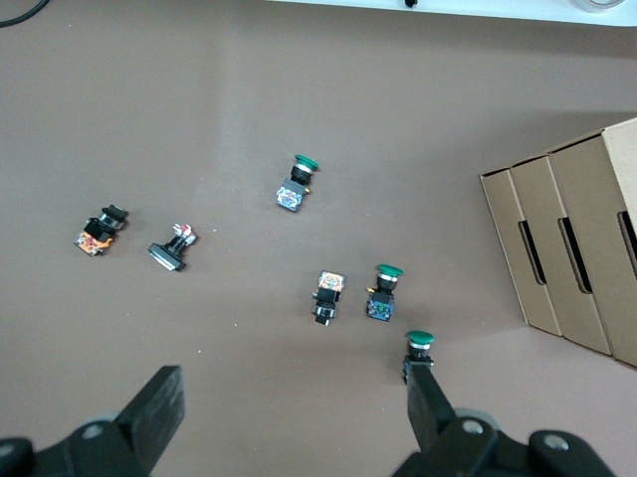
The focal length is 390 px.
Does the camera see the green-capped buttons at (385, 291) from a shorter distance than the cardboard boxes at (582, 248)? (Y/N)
N
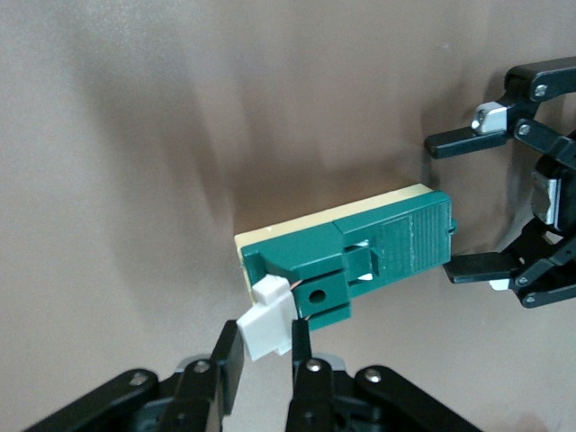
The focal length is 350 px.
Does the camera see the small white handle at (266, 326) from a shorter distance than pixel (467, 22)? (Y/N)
Y
